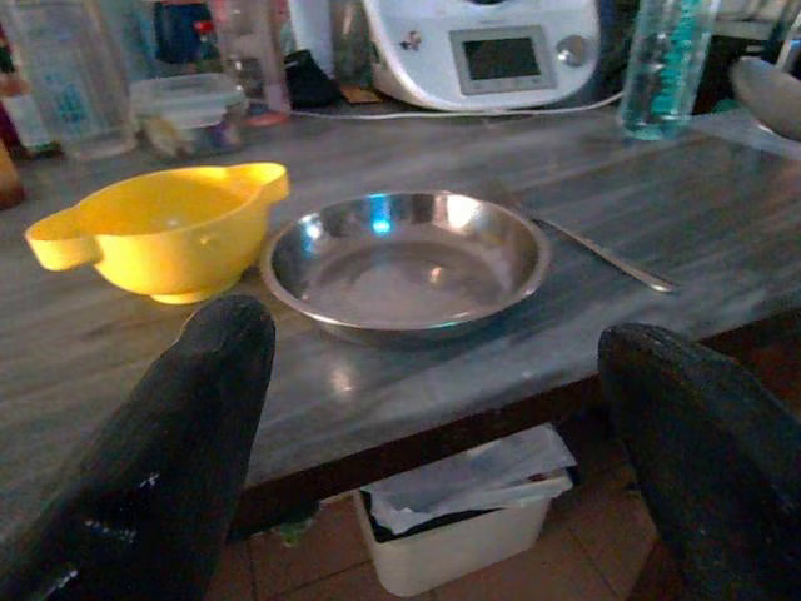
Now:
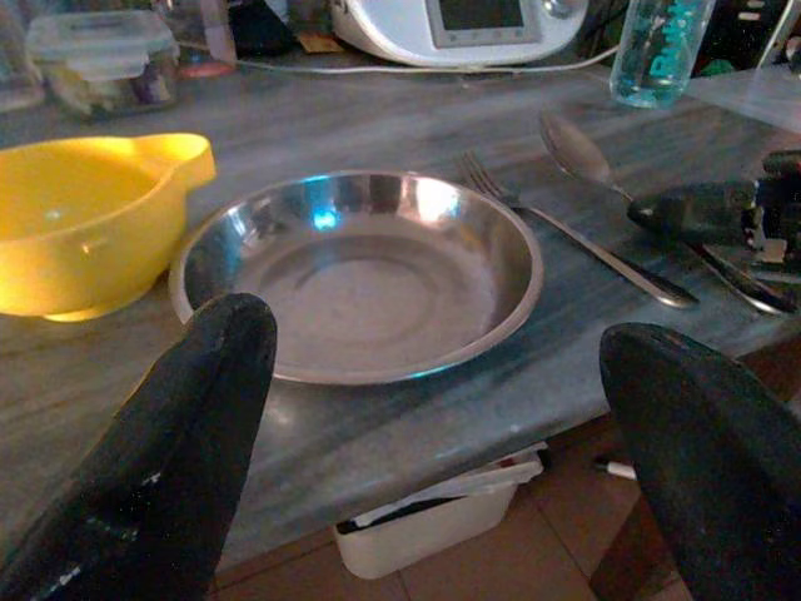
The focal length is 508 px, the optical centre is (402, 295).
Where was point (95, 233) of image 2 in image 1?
[205, 231]
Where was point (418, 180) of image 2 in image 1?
[448, 197]
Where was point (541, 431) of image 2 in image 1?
[548, 379]
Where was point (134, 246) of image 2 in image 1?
[234, 241]
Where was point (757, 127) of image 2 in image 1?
[757, 154]
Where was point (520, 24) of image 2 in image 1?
[537, 73]
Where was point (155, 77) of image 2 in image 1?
[228, 125]
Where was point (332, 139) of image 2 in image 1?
[375, 171]
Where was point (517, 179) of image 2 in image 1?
[535, 199]
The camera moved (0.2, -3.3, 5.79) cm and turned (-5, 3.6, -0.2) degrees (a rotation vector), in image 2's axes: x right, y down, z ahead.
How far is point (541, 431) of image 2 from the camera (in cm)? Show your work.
Match in image 1: (548, 379)
Lens distortion: small
Without the rotation = (548, 379) rotated by (5, -3.6, 0.2) degrees = (512, 333)
Shift in y = 333 − 431 = -98 px
Pixels from centre = 333 − 295 = 38 px
Depth = (focal length × move down − pixels from centre × move ahead) ÷ shift = (508 × (-3.3) − 38 × 5.79) ÷ (-98) = (-1676.4 − 220.02) ÷ (-98) = -1896.42 ÷ (-98) = 19.4 cm
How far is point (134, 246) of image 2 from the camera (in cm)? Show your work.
Match in image 1: (234, 241)
Lens distortion: small
Without the rotation = (234, 241) rotated by (5, -3.6, 0.2) degrees = (195, 193)
Shift in x = 195 − 134 = 61 px
Pixels from centre = 195 − 402 = -207 px
Depth = (focal length × move right − pixels from centre × move ahead) ÷ shift = (508 × 0.2 − (-207) × 5.79) ÷ 61 = (101.6 − (-1198.53)) ÷ 61 = 1300.13 ÷ 61 = 21.3 cm
